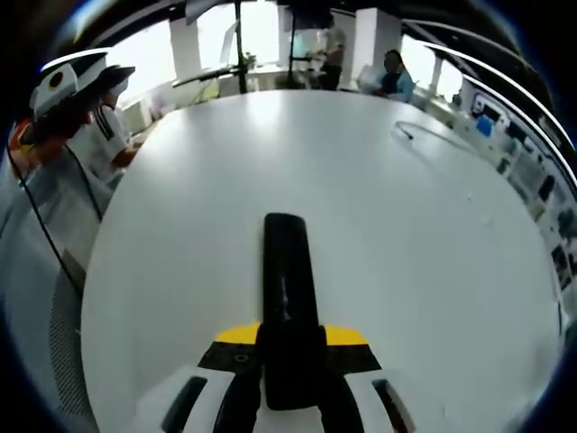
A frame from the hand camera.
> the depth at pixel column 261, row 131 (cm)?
31.8 cm
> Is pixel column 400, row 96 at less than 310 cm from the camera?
Yep
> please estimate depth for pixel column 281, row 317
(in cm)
10.8 cm
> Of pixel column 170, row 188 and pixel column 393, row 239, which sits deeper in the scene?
Pixel column 170, row 188
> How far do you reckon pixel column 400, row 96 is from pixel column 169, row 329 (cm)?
231.2 cm
